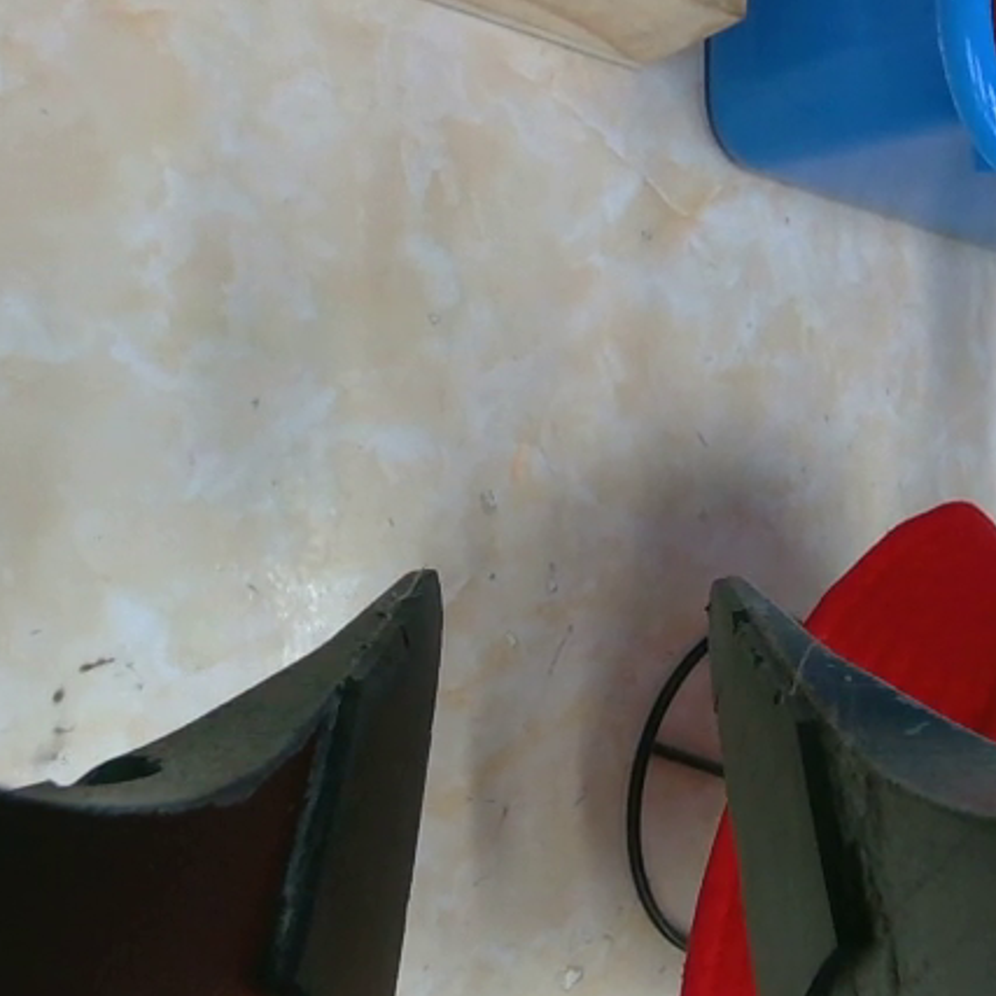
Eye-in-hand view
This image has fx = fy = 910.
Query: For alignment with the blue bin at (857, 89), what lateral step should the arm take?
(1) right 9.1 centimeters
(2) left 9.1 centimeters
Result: (1)
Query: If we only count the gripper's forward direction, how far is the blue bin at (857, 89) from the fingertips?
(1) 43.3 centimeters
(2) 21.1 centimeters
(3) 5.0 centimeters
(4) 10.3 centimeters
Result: (2)
